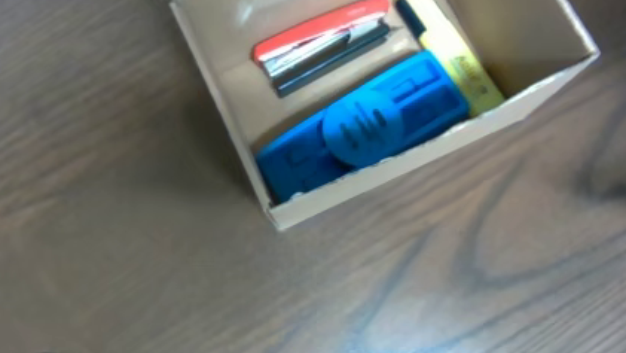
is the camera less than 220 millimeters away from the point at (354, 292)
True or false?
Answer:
false
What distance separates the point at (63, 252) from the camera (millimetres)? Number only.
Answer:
341
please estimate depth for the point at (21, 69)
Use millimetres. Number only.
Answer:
376
